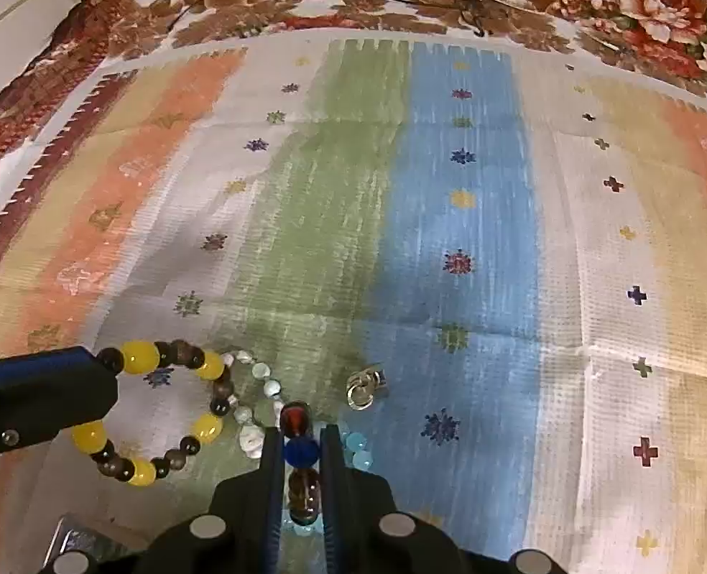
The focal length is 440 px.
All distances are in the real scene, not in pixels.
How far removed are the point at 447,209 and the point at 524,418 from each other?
167mm

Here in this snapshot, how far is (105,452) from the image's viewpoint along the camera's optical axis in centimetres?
12.1

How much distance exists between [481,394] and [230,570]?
0.214 metres

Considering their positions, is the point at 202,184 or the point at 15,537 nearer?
the point at 15,537

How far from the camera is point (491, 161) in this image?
0.363m

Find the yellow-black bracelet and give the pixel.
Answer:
(159, 416)

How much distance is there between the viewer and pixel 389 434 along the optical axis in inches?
9.69

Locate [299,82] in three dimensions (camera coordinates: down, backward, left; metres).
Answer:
(-0.234, -0.464, 0.056)

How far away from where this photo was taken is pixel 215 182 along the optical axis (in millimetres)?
380

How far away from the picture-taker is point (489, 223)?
323mm

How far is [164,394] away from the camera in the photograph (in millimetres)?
269

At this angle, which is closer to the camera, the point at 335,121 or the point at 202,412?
the point at 202,412

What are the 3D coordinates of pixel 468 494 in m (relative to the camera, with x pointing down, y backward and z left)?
(0.113, -0.220, -0.066)

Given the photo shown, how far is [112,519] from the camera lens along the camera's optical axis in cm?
22.1

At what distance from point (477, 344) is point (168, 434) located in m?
0.206

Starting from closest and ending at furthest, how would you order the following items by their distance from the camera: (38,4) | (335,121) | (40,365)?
(40,365)
(335,121)
(38,4)

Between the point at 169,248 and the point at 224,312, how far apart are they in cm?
8.8

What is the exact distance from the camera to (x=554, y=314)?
0.277m
